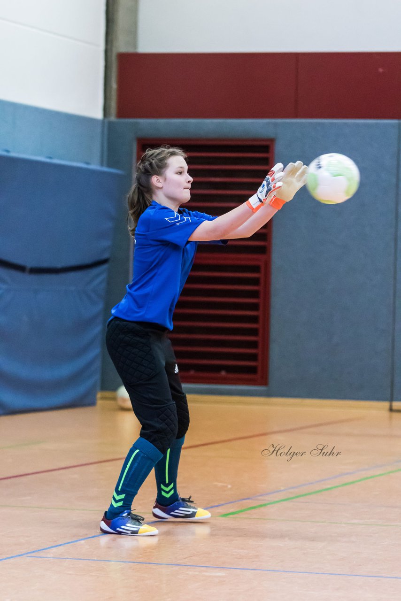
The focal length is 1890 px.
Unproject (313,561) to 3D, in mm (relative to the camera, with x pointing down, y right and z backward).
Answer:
(1036, 450, -7504)

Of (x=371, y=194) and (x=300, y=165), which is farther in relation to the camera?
(x=371, y=194)

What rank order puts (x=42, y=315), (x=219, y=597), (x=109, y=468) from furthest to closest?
1. (x=42, y=315)
2. (x=109, y=468)
3. (x=219, y=597)

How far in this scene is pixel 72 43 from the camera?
19828 mm

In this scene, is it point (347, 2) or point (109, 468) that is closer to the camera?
point (109, 468)

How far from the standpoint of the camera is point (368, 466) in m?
12.6

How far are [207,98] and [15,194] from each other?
451cm

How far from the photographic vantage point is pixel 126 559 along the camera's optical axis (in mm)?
7500

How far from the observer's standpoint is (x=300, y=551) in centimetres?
786

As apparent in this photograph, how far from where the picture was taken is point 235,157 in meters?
20.7

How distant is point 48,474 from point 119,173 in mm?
7712

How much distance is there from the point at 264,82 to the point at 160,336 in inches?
482

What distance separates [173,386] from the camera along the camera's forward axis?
8875mm

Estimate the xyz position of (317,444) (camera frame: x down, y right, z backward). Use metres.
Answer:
(1.11, 0.90, -14.55)

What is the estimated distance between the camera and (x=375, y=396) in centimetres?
2008

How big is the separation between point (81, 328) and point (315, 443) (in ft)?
15.1

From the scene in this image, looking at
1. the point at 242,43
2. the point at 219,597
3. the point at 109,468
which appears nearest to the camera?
the point at 219,597

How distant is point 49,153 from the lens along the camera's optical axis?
62.7ft

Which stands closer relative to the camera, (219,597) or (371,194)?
(219,597)

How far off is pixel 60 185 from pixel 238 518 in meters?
8.82

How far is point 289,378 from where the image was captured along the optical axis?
20.4m

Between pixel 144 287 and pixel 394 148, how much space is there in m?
11.7

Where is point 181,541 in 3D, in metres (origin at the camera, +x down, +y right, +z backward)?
(1.04, -0.08, -8.17)
